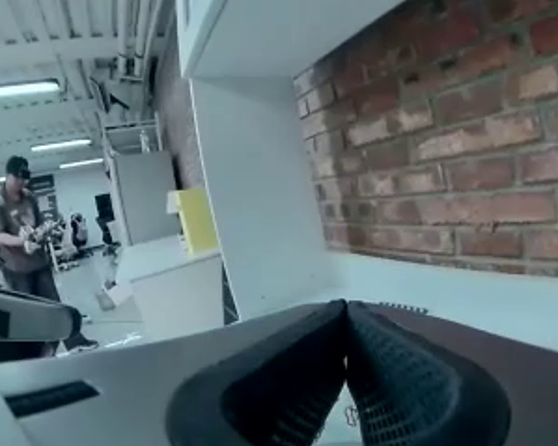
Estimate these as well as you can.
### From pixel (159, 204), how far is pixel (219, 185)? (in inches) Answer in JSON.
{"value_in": 90.0}

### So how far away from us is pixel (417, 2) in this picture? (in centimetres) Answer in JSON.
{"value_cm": 34.8}

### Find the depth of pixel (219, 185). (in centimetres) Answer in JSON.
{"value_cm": 57.0}

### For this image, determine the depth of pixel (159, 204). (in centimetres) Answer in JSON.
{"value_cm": 262.9}

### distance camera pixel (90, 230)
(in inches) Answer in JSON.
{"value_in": 181.3}

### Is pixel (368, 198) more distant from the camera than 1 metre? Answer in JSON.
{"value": false}

